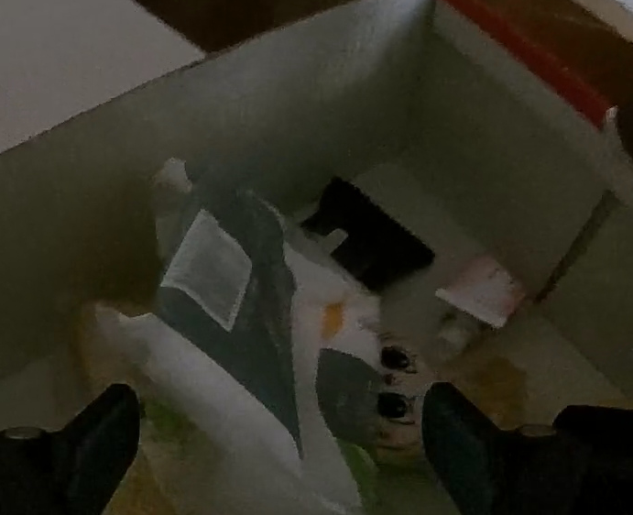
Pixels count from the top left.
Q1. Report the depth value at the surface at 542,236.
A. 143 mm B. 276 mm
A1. B.

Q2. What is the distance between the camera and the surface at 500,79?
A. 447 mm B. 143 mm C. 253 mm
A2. C.

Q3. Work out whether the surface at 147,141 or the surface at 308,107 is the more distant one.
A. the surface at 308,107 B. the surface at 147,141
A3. A.

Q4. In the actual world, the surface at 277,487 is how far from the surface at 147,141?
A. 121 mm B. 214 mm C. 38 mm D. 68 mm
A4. A.

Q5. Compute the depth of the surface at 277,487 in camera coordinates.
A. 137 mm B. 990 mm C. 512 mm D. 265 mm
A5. A.

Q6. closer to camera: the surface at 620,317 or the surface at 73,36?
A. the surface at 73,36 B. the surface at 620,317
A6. B.

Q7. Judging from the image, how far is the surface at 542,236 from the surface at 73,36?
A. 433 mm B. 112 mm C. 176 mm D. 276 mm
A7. D.

